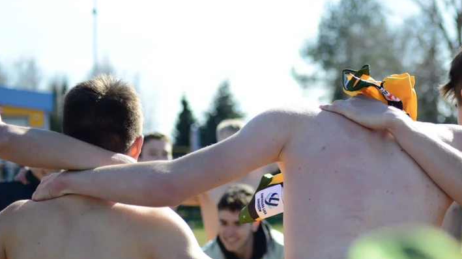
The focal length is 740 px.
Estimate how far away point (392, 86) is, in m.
2.943
